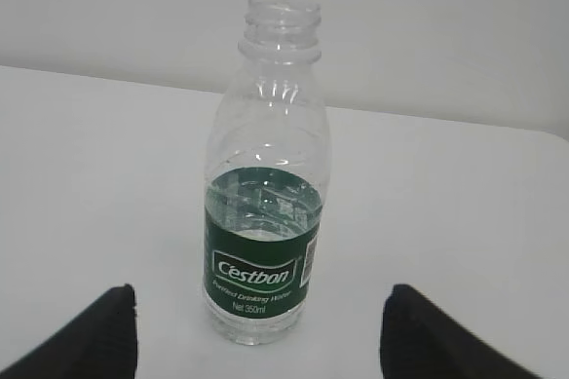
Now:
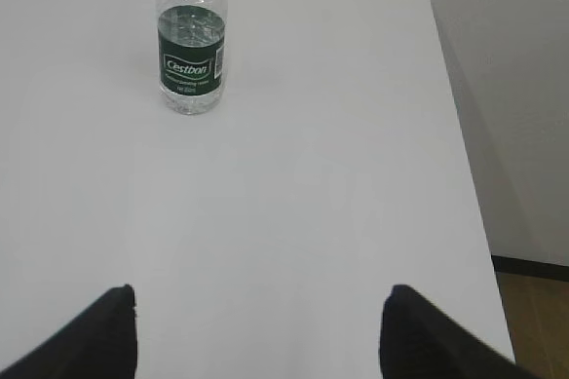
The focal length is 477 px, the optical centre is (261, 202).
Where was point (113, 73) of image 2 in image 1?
[131, 271]
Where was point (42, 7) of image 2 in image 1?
[47, 174]
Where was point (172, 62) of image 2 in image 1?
[228, 265]
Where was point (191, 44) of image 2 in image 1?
[263, 235]
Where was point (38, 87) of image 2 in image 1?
[4, 298]
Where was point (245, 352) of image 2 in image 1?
out of view
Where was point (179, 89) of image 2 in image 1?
[237, 307]
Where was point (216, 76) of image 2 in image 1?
[303, 283]
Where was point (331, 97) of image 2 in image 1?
[490, 308]
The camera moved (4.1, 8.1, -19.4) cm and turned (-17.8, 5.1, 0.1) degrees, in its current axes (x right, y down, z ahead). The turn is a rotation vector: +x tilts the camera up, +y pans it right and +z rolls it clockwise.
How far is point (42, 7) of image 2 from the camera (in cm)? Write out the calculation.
In image 1: (47, 174)
Lens distortion: small
With the camera's turn undone = (47, 174) rotated by (17.8, -5.1, -0.1) degrees = (-25, 12)
Shift in x = -25 - 42 = -67 px
Pixels from centre = -25 - 261 = -286 px
Depth = (focal length × move right - pixels from centre × move ahead) / shift = (477 × 4.1 - (-286) × (-19.4)) / (-67) = (1955.7 - 5548.4) / (-67) = -3592.7 / (-67) = 53.6 cm
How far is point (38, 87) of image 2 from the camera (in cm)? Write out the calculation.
In image 1: (4, 298)
Lens distortion: small
With the camera's turn undone = (4, 298) rotated by (17.8, -5.1, -0.1) degrees = (-50, 150)
Shift in x = -50 - 38 = -88 px
Pixels from centre = -50 - 261 = -311 px
Depth = (focal length × move right - pixels from centre × move ahead) / shift = (477 × 4.1 - (-311) × (-19.4)) / (-88) = (1955.7 - 6033.4) / (-88) = -4077.7 / (-88) = 46.3 cm
